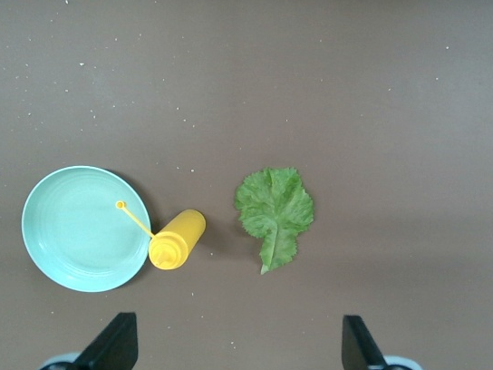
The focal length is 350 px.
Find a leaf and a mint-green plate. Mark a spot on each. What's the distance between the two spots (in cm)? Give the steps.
Leaf: at (275, 205), depth: about 54.0 cm
Mint-green plate: at (81, 239), depth: about 55.4 cm
Difference in the image plane: about 31.2 cm
Depth difference = 55.4 - 54.0 = 1.4 cm
Total distance = sqrt(difference in the image plane^2 + depth difference^2) = sqrt(31.2^2 + 1.4^2) = 31.2 cm
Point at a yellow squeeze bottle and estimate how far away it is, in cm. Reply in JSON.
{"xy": [174, 243], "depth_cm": 40.7}
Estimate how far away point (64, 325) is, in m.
0.584
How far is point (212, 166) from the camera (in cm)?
54.3
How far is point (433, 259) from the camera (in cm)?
56.5
